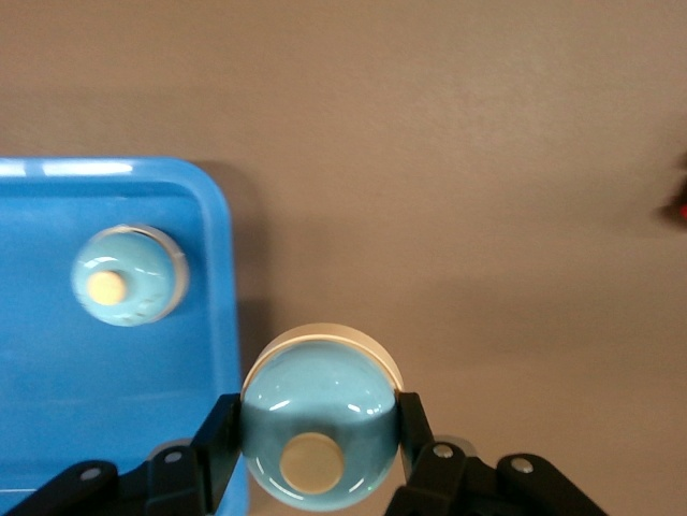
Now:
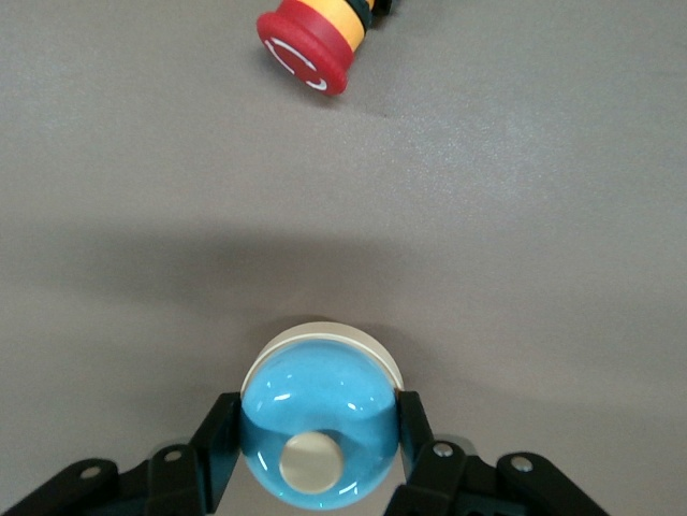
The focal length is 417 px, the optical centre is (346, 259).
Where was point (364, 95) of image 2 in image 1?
out of view
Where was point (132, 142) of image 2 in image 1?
[589, 283]
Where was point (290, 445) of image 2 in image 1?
moved
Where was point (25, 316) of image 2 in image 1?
[527, 402]
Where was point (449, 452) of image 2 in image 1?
on the gripper
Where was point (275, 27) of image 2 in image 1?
out of view
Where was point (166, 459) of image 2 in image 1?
on the gripper
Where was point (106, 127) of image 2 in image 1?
[572, 278]
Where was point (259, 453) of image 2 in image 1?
moved
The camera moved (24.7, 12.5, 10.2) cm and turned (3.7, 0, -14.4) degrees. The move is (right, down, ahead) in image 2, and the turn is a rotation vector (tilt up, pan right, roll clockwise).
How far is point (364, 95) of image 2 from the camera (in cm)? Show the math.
Match in image 1: out of view, so can't triangulate
Estimated depth ≈ 17.2 cm
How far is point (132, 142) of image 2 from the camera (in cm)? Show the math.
Match in image 1: (589, 283)
Lens distortion: small
With the camera's turn undone = (589, 283) rotated by (-3.7, 0, 14.4) degrees = (574, 370)
Shift in x = 574 − 132 = 442 px
Pixels from centre = 574 − 346 = 228 px
Depth = (focal length × move right − pixels from centre × move ahead) / shift = (417 × 24.7 − 228 × 10.2) / 442 = (10299.9 − 2325.6) / 442 = 7974.3 / 442 = 18.0 cm
